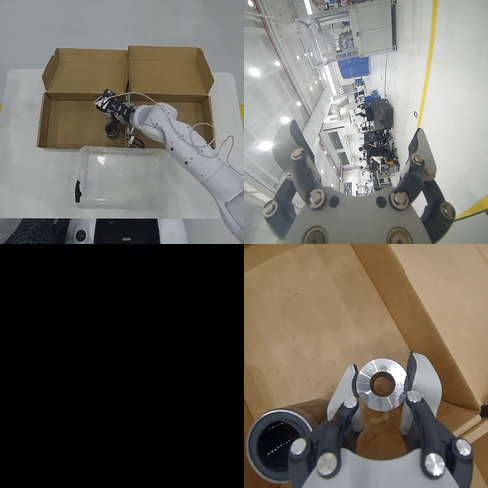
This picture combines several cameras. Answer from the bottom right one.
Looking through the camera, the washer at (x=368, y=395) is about 11.1 cm away.
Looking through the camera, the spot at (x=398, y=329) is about 17.3 cm away.
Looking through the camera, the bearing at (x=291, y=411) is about 10.5 cm away.
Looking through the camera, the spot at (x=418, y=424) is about 7.5 cm away.
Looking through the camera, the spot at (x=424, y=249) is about 13.1 cm away.
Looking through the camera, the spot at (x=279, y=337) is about 18.5 cm away.
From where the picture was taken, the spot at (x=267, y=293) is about 19.3 cm away.
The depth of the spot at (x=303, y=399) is 17.5 cm.
